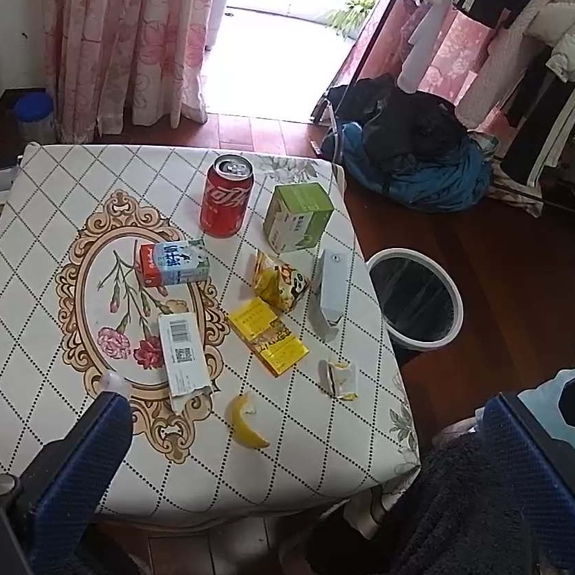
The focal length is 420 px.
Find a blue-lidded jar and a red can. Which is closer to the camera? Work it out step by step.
Blue-lidded jar: pixel (32, 108), depth ~ 102.0 cm
Red can: pixel (227, 192), depth ~ 53.7 cm
Compare the depths: 53.7 < 102.0
Closer to the camera: red can
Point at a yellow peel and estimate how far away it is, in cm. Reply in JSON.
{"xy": [239, 407], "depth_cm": 44.3}
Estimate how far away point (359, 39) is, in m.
1.345
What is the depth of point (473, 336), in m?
1.229
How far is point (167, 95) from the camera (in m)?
1.319
